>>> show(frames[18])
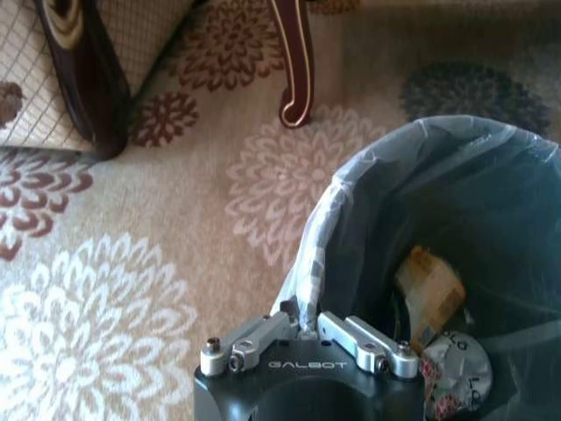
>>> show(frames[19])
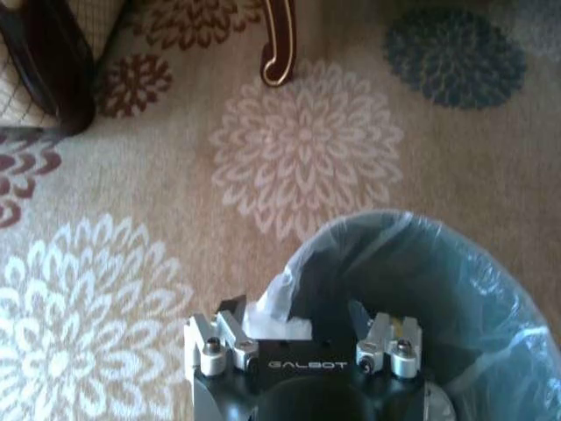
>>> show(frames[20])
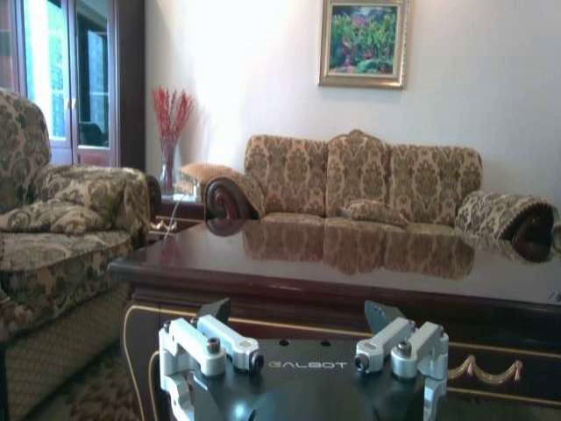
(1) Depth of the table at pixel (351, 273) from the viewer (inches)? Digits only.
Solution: 32
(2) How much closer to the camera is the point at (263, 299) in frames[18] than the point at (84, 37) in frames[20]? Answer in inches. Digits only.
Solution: 80
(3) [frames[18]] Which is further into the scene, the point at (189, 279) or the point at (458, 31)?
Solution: point at (458, 31)
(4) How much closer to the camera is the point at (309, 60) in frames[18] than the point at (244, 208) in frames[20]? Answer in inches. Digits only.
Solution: 51
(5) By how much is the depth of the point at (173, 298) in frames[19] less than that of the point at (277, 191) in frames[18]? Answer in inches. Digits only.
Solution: 7
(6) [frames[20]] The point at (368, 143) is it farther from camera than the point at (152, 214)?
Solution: Yes.
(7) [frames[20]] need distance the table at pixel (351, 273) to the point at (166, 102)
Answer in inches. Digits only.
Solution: 99
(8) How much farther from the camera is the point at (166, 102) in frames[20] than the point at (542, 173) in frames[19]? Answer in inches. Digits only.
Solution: 83
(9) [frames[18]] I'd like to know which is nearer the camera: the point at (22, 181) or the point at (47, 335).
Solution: point at (47, 335)
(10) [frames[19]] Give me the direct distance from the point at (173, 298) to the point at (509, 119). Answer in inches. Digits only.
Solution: 32
